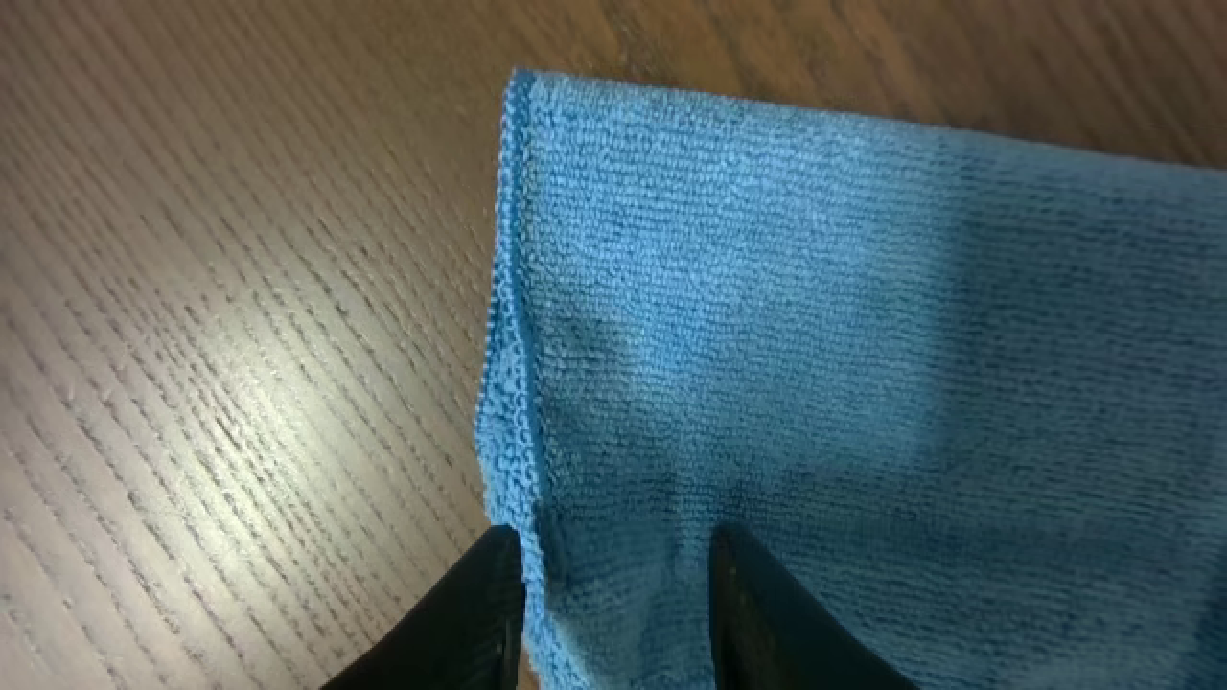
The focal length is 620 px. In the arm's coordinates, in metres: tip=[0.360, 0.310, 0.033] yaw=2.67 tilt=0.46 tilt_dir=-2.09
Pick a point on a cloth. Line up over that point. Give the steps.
Cloth: at (857, 344)
Where the gripper would land: (604, 532)
Gap right in the image ≈ 0.047 m
Gap up in the image ≈ 0.035 m
Image right, in the arm's axes = (cos(yaw), sin(yaw)) = (cos(2.67), sin(2.67)) = (-0.891, 0.454)
Image up, in the arm's axes = (-sin(yaw), cos(yaw)) = (-0.454, -0.891)
Move = gap right × image right + gap up × image up = 0.047 × (-0.891, 0.454) + 0.035 × (-0.454, -0.891) = (-0.058, -0.010) m
New position = tip + move = (0.360, 0.310) + (-0.058, -0.010) = (0.302, 0.300) m
Distance to move = √((-0.058)² + (-0.010)²) = 0.059 m
Lined up to begin with (within 0.02 m)? 0.059 ≥ 0.02, so no
